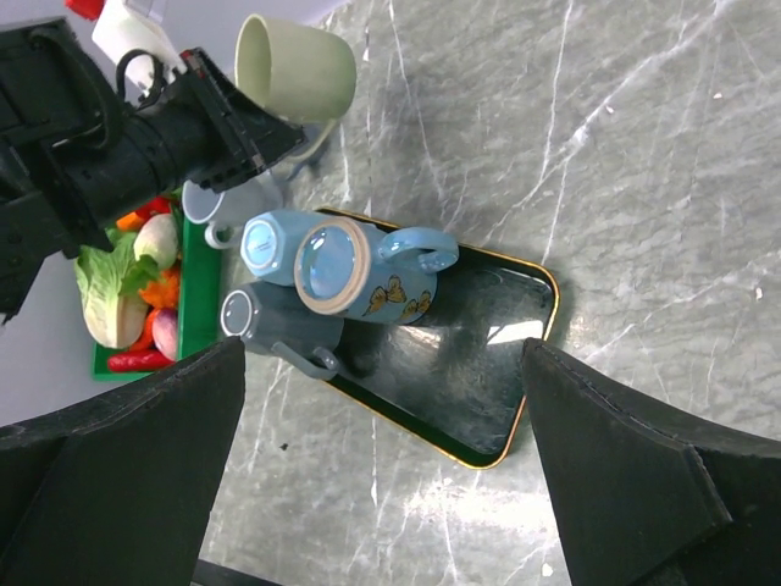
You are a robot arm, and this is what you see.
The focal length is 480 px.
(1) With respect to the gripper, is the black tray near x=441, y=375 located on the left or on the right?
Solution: Right
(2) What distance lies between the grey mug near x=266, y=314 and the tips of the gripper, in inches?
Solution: Approx. 13.0 inches
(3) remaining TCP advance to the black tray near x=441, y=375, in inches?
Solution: Approx. 5.9 inches
